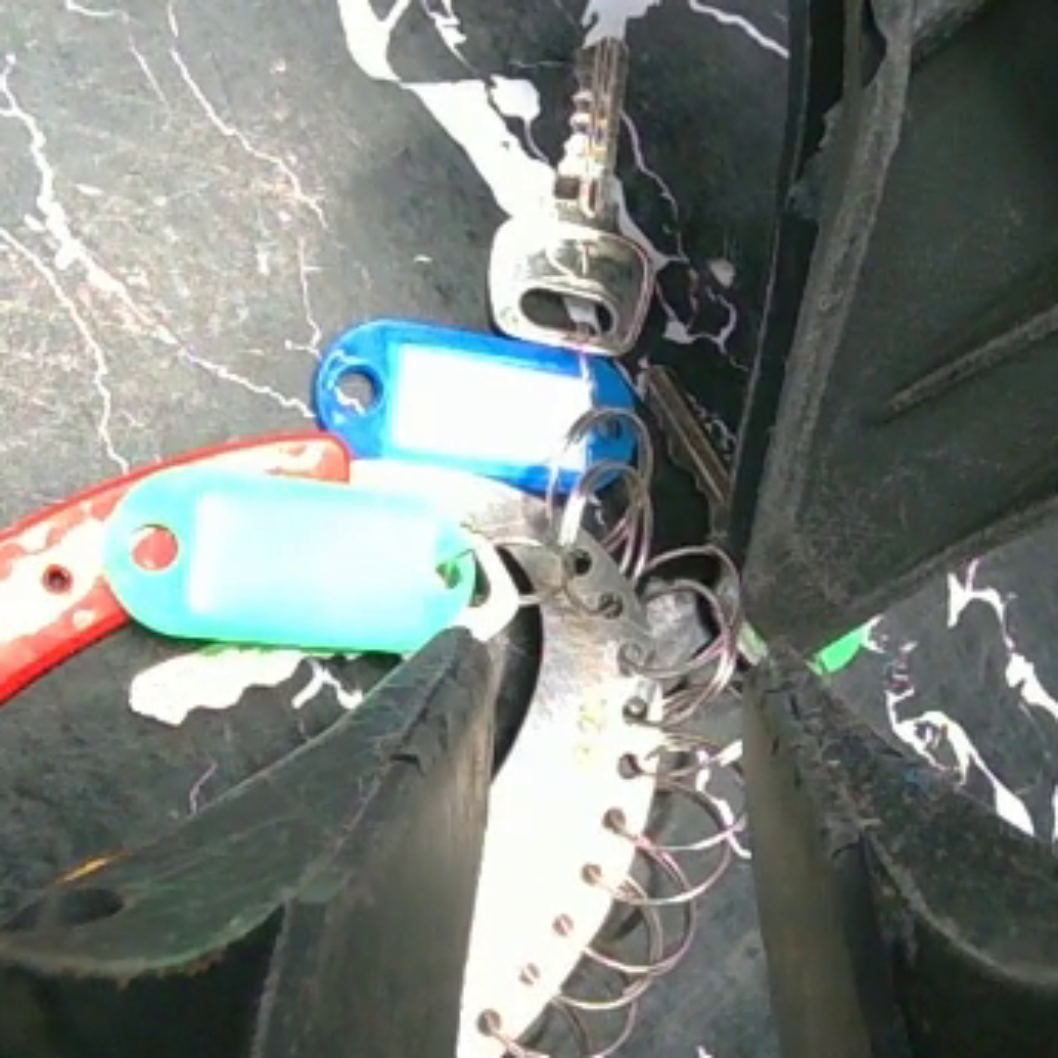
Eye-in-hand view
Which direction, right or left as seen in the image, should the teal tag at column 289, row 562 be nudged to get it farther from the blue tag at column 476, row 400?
Left
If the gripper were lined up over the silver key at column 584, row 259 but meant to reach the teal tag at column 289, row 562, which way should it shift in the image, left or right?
Left
